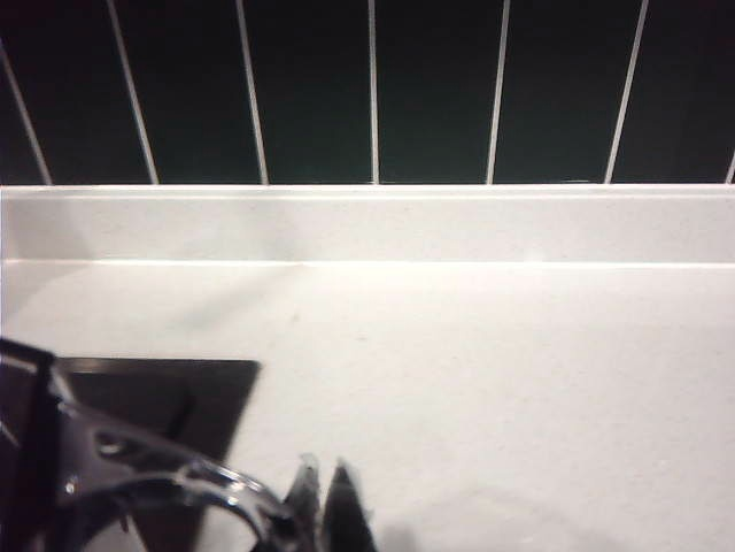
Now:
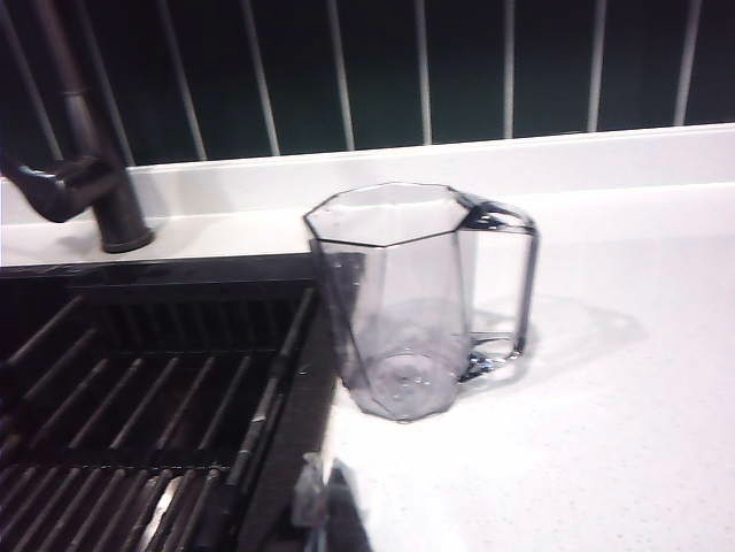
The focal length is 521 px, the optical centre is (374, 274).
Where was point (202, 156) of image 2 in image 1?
[45, 178]
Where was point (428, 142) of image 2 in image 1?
[375, 180]
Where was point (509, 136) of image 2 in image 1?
[489, 180]
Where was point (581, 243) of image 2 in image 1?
[590, 372]
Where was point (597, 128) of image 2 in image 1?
[613, 177]
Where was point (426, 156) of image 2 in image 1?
[370, 202]
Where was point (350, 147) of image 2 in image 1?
[262, 180]
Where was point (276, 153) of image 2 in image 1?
[152, 180]
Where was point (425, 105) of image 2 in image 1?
[372, 128]
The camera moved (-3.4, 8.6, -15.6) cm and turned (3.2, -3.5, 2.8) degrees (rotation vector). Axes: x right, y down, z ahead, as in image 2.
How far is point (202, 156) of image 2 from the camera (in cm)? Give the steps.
In image 1: (45, 178)
Lens distortion: small
Without the rotation = (45, 178) rotated by (-3.2, 3.5, -2.8) degrees = (87, 225)
Parallax in x = 87 - 202 = -115 px
Pixels from centre = 87 - 374 = -287 px
Depth = (focal length * move right - pixels from centre * move ahead) / parallax = (521 * (-3.4) - (-287) * (-15.6)) / (-115) = (-1771.4 - 4477.2) / (-115) = -6248.6 / (-115) = 54.3 cm
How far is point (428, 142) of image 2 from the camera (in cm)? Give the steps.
In image 1: (375, 180)
Lens distortion: small
Without the rotation = (375, 180) rotated by (-3.2, 3.5, -2.8) degrees = (403, 209)
Parallax in y = 209 - 142 = 67 px
Pixels from centre = 209 - 274 = -65 px
Depth = (focal length * move down - pixels from centre * move ahead) / parallax = (521 * 8.6 - (-65) * (-15.6)) / 67 = (4480.6 - 1014) / 67 = 3466.6 / 67 = 51.7 cm
